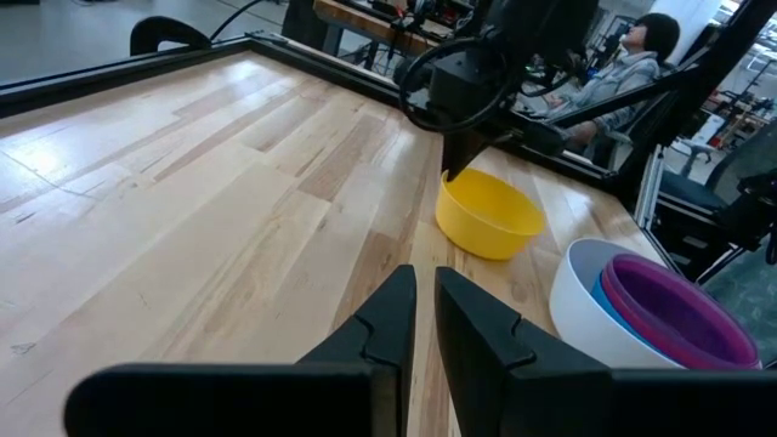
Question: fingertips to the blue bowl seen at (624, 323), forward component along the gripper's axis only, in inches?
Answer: I'd say 6.2 inches.

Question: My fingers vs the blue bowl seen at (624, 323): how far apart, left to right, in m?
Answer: 0.166 metres to the right or so.

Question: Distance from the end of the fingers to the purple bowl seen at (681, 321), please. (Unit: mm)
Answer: It measures 356 millimetres.

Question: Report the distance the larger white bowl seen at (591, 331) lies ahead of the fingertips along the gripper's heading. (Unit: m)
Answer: Close to 0.149 metres.

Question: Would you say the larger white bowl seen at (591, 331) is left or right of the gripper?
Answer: My answer: right.

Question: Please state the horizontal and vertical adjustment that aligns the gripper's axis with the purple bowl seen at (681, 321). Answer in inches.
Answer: The gripper should go 9.9 inches to the right and 5.8 inches down.

